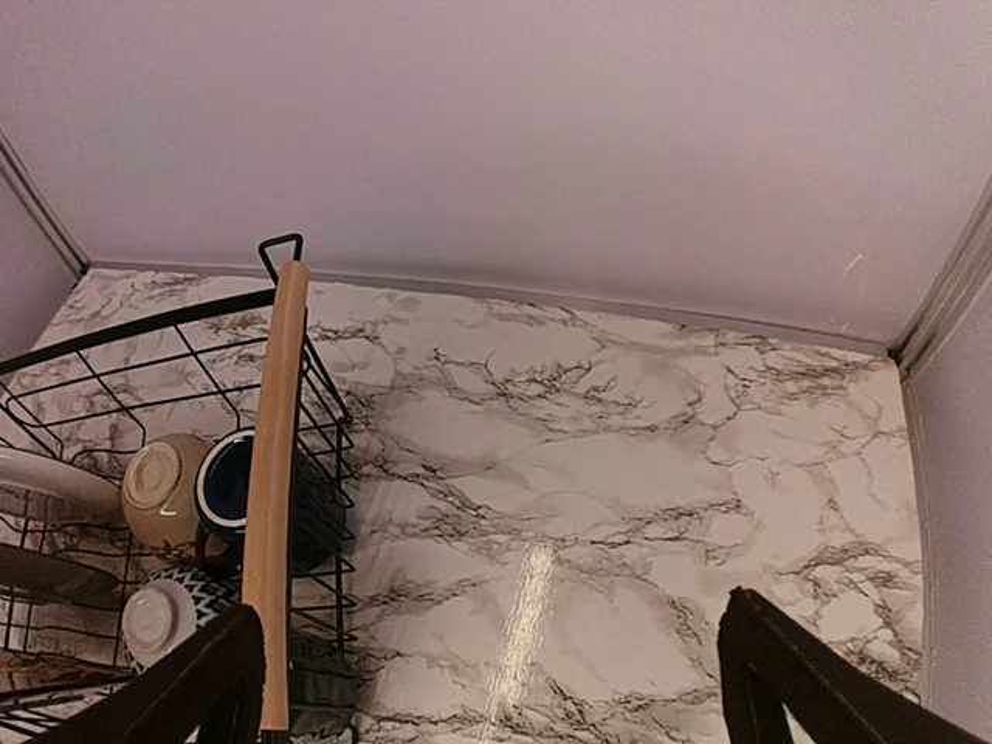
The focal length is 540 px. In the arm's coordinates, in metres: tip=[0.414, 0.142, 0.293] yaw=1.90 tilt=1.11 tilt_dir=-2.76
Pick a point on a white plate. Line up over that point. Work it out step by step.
White plate: at (28, 471)
Spot straight below the gripper: (530, 694)
Gap right in the image ≈ -0.354 m
Gap up in the image ≈ 0.101 m
Image right, in the arm's axes = (cos(yaw), sin(yaw)) = (cos(1.90), sin(1.90)) = (-0.323, 0.946)
Image up, in the arm's axes = (-sin(yaw), cos(yaw)) = (-0.946, -0.323)
Move = gap right × image right + gap up × image up = -0.354 × (-0.323, 0.946) + 0.101 × (-0.946, -0.323) = (0.019, -0.368) m
Target = tip + move = (0.414, 0.142) + (0.019, -0.368) = (0.433, -0.226) m
Length of the move = √(0.019² + (-0.368)²) = 0.368 m
Lined up already (within 0.02 m)? 0.368 ≥ 0.02, so no
